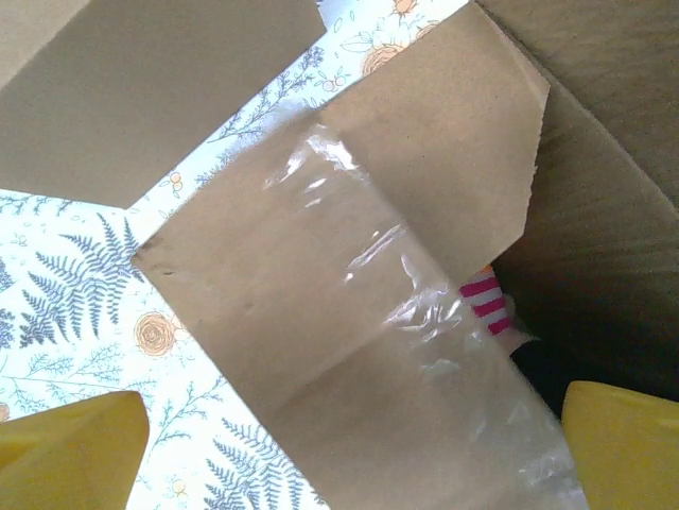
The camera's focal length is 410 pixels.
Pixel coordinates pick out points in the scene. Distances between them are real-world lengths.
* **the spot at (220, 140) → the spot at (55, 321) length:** 0.224 meters
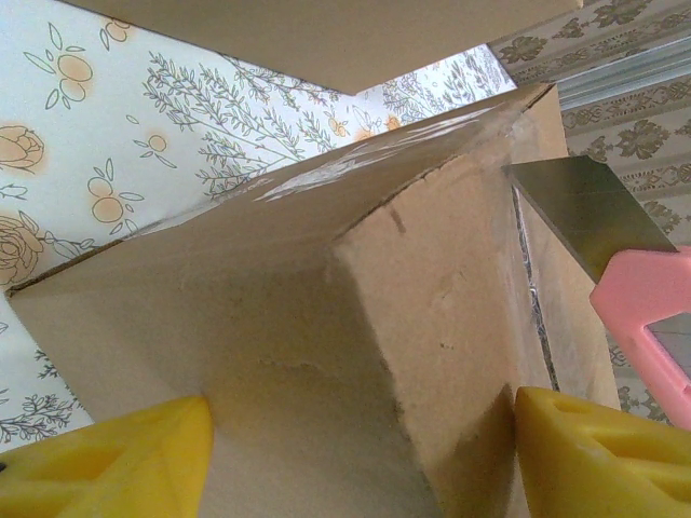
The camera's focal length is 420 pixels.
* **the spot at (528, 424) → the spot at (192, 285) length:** 0.070 meters
